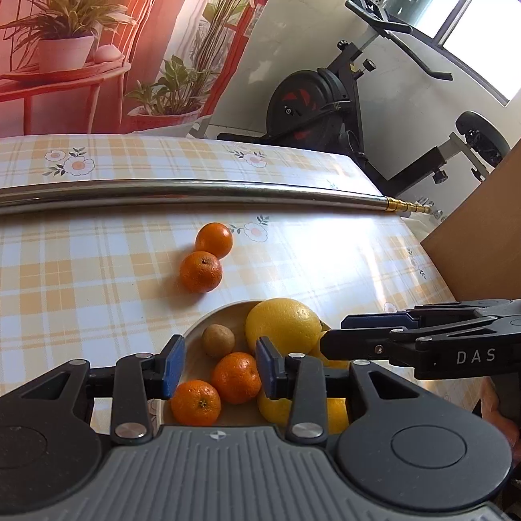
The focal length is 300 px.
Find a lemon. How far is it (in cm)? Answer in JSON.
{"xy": [289, 324], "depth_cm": 22.1}
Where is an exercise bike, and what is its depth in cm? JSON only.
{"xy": [314, 107], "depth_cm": 108.7}
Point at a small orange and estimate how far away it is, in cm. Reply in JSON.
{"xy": [196, 406], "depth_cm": 18.2}
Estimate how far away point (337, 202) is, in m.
0.434
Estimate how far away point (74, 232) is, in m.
0.261
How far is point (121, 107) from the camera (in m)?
0.739
